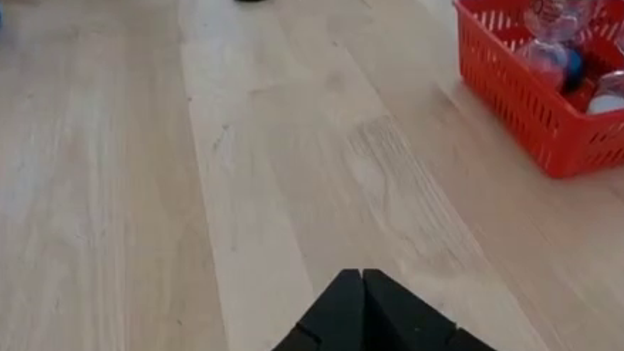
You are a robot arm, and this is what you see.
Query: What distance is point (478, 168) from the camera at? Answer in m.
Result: 0.292 metres, roughly.
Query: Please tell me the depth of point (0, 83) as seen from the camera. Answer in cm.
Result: Maybe 39.6 centimetres.
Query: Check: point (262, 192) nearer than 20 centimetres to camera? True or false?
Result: False
